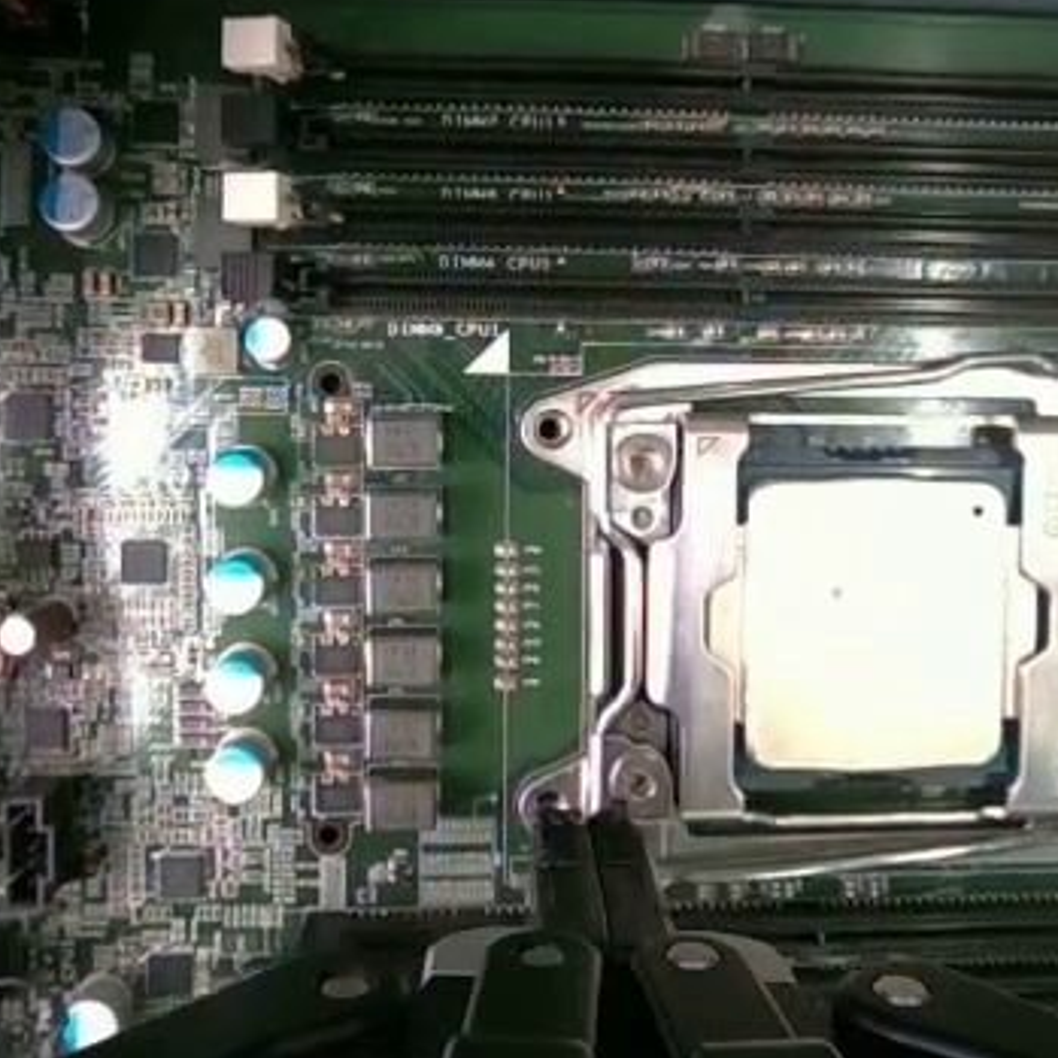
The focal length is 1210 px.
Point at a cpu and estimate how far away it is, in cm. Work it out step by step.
Pixel: (877, 616)
Edge pixels: (863, 480), (863, 771)
Size in the image = 771 - 480 = 291 px
Real size ≈ 4.3 cm
Distance = focal length * real size / size in the image = 1210 * 4.3 / 291 = 17.9 cm
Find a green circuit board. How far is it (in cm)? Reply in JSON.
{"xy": [413, 710], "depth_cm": 17.3}
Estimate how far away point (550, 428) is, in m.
0.181
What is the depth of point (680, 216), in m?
0.179
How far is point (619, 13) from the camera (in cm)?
17.8
